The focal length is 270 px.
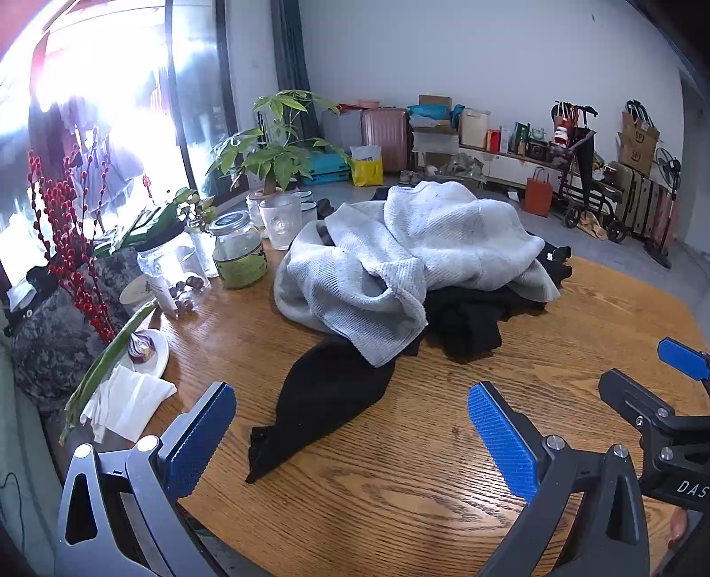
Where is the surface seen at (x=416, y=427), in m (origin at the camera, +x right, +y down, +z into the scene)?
(0.071, 0.139, 0.278)

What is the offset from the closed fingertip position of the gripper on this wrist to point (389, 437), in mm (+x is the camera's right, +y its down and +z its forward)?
(40, 112, 142)

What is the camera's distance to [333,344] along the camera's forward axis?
1.095ft

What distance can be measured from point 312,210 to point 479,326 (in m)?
0.462

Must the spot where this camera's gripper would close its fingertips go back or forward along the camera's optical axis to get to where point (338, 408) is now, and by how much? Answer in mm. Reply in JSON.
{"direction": "forward", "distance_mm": 150}

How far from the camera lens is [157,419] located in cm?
28.3

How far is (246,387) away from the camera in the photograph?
329 millimetres

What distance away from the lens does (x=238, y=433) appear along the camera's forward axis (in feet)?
0.915

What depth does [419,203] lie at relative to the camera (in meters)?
0.426

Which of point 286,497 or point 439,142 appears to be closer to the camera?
point 286,497

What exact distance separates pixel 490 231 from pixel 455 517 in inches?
15.35

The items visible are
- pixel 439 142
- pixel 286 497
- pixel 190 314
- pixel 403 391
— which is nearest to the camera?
pixel 286 497

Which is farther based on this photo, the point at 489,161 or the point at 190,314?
the point at 489,161

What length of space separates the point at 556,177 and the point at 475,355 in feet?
7.711

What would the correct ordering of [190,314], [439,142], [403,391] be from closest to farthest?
[403,391] → [190,314] → [439,142]

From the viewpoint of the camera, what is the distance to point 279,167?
1.552ft

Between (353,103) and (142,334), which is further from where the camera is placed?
(353,103)

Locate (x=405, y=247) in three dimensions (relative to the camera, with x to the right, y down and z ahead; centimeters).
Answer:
(7.6, -8.0, 38.0)

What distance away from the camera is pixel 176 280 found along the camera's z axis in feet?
1.375

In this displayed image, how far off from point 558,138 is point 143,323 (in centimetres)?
270.5

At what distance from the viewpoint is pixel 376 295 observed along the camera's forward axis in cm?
33.0

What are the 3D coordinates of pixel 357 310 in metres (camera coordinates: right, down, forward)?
(0.006, 0.009, 0.346)

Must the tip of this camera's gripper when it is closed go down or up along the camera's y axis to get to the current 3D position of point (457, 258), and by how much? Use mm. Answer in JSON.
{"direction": "up", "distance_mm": 97}

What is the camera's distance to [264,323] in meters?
0.420

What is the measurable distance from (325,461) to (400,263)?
244 mm

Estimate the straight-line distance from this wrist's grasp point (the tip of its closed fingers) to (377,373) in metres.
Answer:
0.204

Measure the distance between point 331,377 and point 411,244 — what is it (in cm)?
21.7
